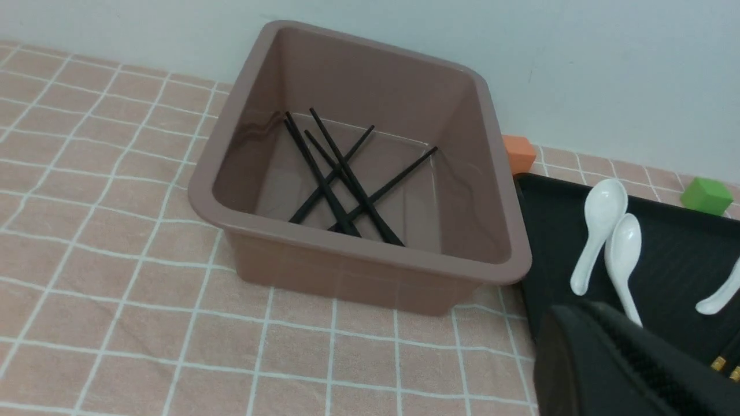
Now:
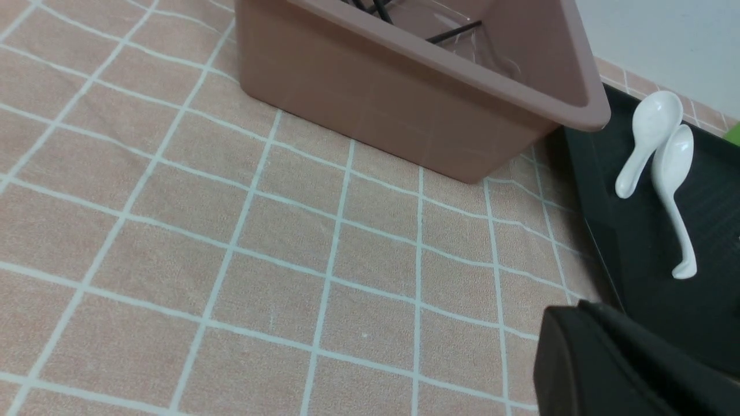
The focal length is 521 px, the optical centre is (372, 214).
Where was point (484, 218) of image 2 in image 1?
[453, 348]
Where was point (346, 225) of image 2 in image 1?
[335, 386]
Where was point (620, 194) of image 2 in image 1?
[576, 292]
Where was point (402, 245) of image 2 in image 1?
[384, 394]
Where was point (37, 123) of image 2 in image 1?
[89, 355]
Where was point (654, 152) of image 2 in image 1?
[604, 244]
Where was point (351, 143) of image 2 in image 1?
[334, 302]
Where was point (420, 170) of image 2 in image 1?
[394, 313]
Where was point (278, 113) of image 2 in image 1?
[271, 290]
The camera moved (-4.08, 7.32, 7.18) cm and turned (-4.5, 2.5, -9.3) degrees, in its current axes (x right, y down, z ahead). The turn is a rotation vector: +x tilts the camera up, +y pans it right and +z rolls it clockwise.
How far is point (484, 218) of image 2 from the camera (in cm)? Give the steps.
In image 1: (453, 348)
Lens distortion: small
Without the rotation = (453, 348) rotated by (4.5, -2.5, 9.3) degrees = (410, 314)
Disparity in y = 314 - 218 = 96 px
Pixels from centre = 314 - 214 = 100 px
Depth = (focal length · move down - pixels from centre · move ahead) / disparity = (521 · 7.32 - 100 · 7.18) / 96 = (3813.72 - 718) / 96 = 3095.72 / 96 = 32.2 cm
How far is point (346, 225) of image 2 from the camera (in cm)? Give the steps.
In image 1: (335, 386)
Lens distortion: small
Without the rotation = (335, 386) rotated by (4.5, -2.5, 9.3) degrees = (290, 333)
Disparity in y = 333 - 225 = 108 px
Pixels from centre = 333 - 214 = 119 px
Depth = (focal length · move down - pixels from centre · move ahead) / disparity = (521 · 7.32 - 119 · 7.18) / 108 = (3813.72 - 854.42) / 108 = 2959.3 / 108 = 27.4 cm
